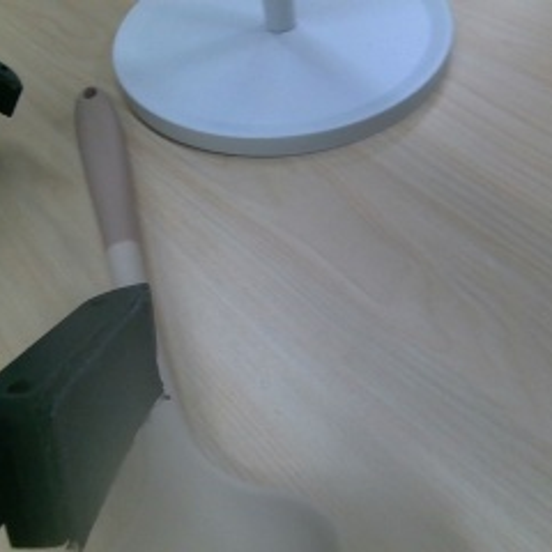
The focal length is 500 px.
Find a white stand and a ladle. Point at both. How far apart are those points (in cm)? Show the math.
White stand: at (288, 86), depth ~ 27.6 cm
Ladle: at (182, 509), depth ~ 17.0 cm
Offset in the image plane ~ 18.7 cm
Depth offset = 27.6 - 17.0 = 10.6 cm
Straight-line distance = sqrt(offset in the image plane**2 + depth offset**2) = sqrt(18.7**2 + 10.6**2) = 21.5 cm
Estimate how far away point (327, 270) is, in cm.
22.0
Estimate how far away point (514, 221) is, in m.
0.229
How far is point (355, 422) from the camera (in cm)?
18.3
